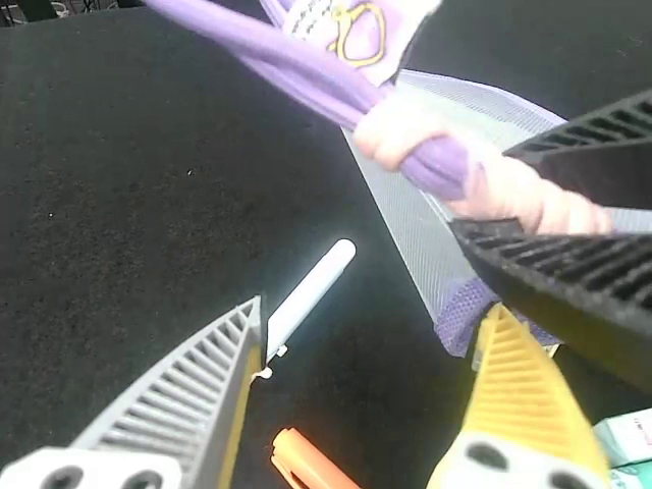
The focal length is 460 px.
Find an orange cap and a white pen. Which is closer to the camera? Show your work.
Orange cap: pixel (301, 464), depth ≈ 17.4 cm
White pen: pixel (311, 290), depth ≈ 23.3 cm
Comparison: 17.4 < 23.3
Closer: orange cap
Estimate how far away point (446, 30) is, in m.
0.41
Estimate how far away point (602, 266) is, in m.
0.09
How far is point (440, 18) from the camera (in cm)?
42.3
